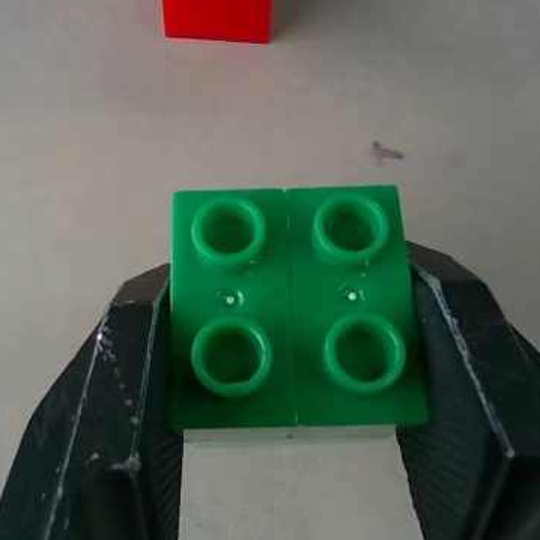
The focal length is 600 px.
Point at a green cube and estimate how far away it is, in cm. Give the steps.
Location: (233, 367)
Opposite edges: (228, 192), (233, 429)
Apparent size = √((233 - 228)² + (429 - 192)²) = 237 px
Real size ≈ 3.2 cm
Depth = focal length · real size / apparent size = 600 · 3.2 / 237 = 8.1 cm
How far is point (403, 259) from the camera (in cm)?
8.1
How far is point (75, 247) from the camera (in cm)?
13.6
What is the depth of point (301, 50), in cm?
16.7
